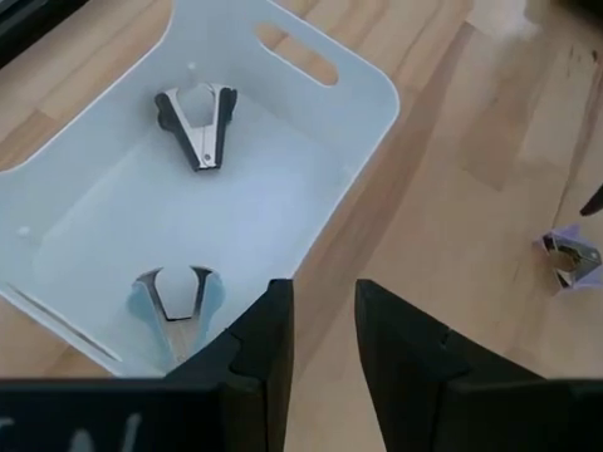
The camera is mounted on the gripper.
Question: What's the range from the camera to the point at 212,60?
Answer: The depth is 26.3 centimeters.

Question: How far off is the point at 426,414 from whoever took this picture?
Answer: Its depth is about 6.4 centimeters.

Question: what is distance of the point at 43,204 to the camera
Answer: It's about 21.5 centimeters away.

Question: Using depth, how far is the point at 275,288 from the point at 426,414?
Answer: About 4.6 centimeters.

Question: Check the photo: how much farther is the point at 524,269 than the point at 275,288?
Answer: Around 19.9 centimeters deeper.

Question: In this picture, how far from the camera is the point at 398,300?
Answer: Depth: 9.1 centimeters.

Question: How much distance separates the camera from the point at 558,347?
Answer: Its depth is about 28.1 centimeters.

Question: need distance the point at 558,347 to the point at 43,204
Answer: I'd say 33.7 centimeters.

